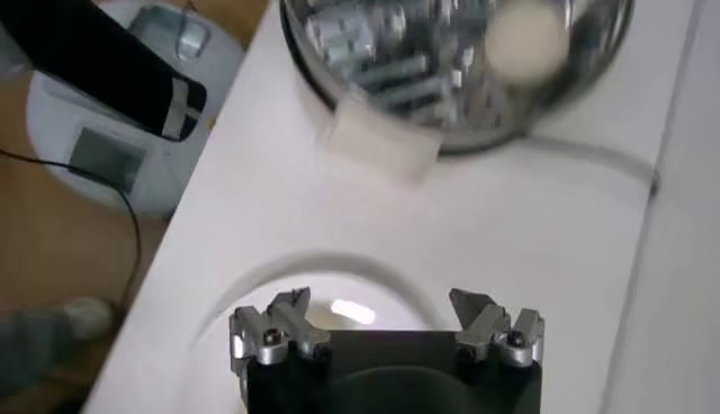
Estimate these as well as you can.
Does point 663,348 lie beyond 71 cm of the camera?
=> no
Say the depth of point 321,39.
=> 33.8 cm
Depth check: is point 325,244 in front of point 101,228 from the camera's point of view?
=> yes
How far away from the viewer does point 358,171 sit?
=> 48.0 cm
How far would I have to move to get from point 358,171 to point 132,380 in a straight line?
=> 35.4 cm
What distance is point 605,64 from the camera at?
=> 29.1 cm
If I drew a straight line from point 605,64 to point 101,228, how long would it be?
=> 131.0 cm
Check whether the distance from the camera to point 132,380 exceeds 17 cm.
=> yes
